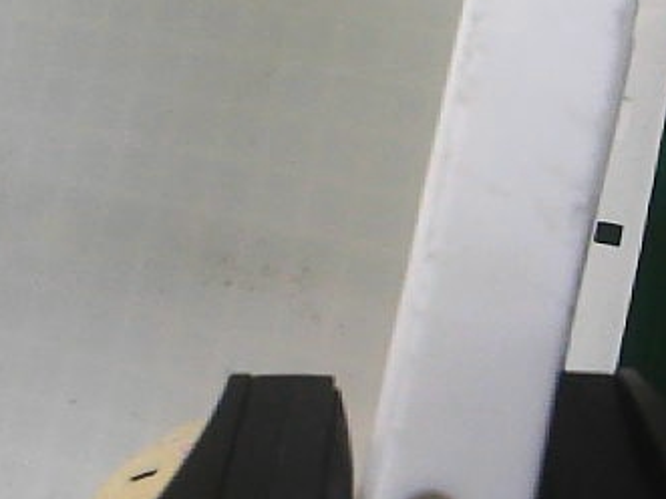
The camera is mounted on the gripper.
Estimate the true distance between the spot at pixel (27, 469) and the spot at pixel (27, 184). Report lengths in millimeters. 104 millimeters
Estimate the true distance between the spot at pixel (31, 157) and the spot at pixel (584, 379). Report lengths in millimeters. 316 millimeters
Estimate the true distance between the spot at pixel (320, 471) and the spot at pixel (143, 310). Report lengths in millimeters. 281 millimeters
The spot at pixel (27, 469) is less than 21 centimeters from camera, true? nope
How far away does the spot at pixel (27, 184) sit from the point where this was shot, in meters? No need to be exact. 0.39 meters
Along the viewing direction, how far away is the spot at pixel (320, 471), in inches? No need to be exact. 4 inches
